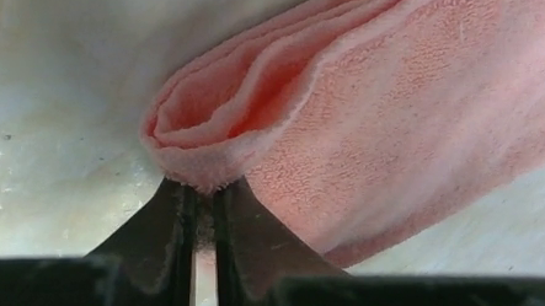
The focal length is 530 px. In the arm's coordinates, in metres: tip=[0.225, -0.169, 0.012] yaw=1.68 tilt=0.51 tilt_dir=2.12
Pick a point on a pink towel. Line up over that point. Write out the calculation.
Pink towel: pixel (502, 42)
Going straight down, the gripper lands at: (198, 155)
Offset right in the picture ≈ 0.098 m
Offset up in the picture ≈ 0.019 m
Picture right, in the arm's axes = (cos(yaw), sin(yaw)) = (cos(1.68), sin(1.68)) = (-0.109, 0.994)
Picture up, in the arm's axes = (-sin(yaw), cos(yaw)) = (-0.994, -0.109)
Move = offset right × picture right + offset up × picture up = 0.098 × (-0.109, 0.994) + 0.019 × (-0.994, -0.109) = (-0.030, 0.095) m
Goal = tip + move = (0.225, -0.169) + (-0.030, 0.095) = (0.195, -0.074) m
Distance to move = √((-0.030)² + 0.095²) = 0.100 m
Lined up already (within 0.02 m)? 0.100 ≥ 0.02, so no
